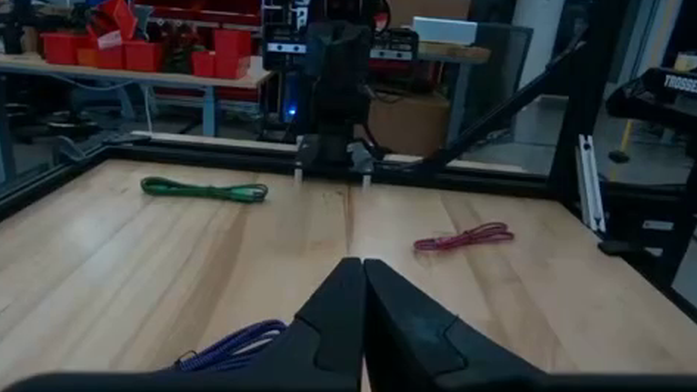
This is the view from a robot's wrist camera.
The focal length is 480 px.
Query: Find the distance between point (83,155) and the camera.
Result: About 0.70 meters.
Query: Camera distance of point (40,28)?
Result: Point (40,28) sits about 2.34 meters away.
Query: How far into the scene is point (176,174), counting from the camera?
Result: Close to 0.72 meters.
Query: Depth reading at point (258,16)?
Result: The camera is 4.14 meters from point (258,16).
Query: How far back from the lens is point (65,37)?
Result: Approximately 2.11 meters.
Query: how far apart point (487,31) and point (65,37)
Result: roughly 2.49 meters
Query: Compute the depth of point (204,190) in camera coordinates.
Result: 0.65 meters.
